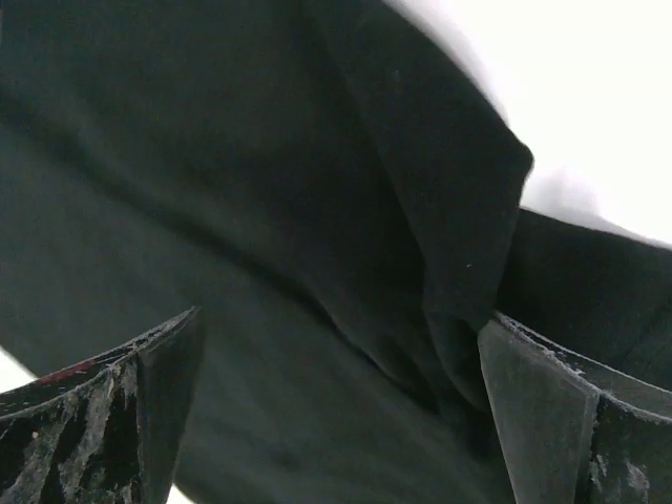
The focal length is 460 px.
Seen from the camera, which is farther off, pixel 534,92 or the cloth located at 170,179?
the cloth located at 170,179

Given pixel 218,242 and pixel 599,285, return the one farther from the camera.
pixel 218,242

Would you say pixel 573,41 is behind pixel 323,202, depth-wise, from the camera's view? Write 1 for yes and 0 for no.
0

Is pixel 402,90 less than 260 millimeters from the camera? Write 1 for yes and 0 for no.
1

